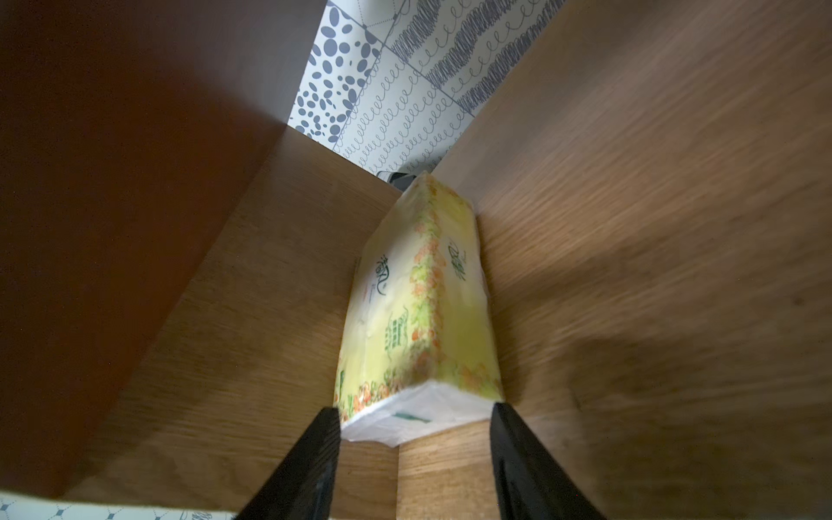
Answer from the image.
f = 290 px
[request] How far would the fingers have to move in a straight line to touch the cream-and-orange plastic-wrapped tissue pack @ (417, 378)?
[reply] Estimated at 1.4cm.
